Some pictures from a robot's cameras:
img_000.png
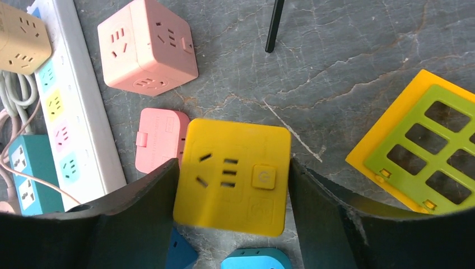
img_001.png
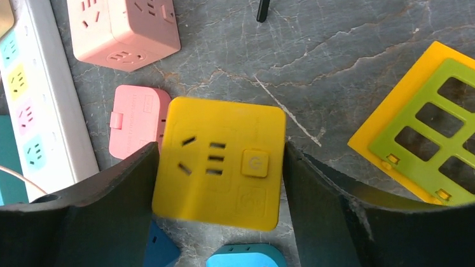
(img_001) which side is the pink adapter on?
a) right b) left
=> b
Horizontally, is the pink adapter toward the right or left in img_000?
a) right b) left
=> b
